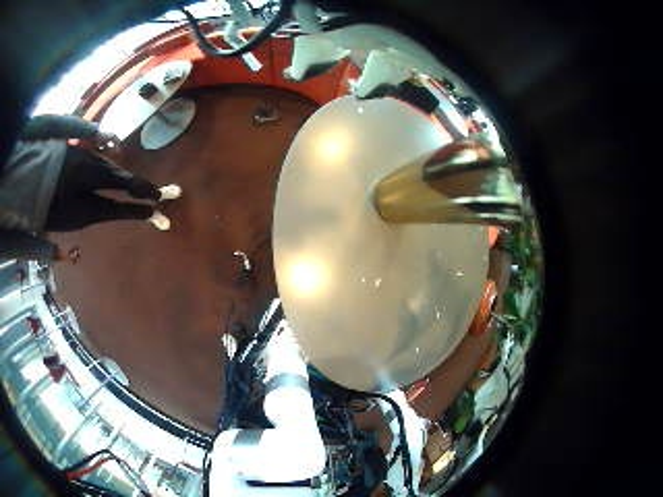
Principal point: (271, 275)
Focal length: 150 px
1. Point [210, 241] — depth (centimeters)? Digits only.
106.7
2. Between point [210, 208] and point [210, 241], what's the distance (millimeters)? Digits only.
244
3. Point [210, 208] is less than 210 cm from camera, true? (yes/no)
Yes
